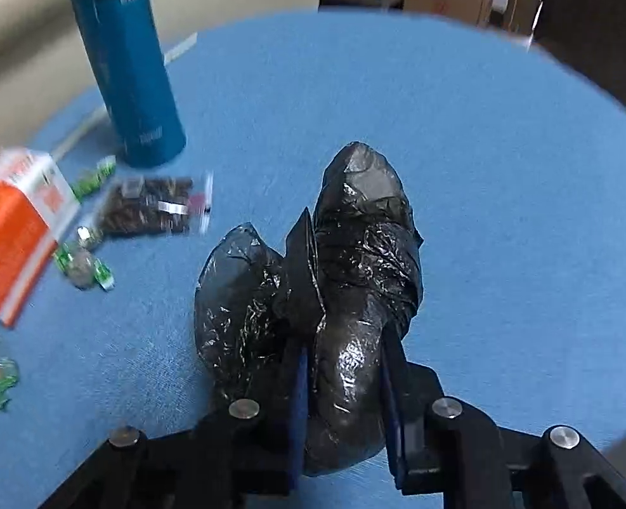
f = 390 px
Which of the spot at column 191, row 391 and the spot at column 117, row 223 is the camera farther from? The spot at column 117, row 223.
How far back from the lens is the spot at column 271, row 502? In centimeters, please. 18.2 centimetres.
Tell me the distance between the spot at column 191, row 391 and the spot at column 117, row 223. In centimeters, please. 15.2 centimetres.
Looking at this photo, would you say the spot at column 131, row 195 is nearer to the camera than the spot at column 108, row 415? No.
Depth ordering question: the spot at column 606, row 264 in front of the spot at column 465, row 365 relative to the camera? No.
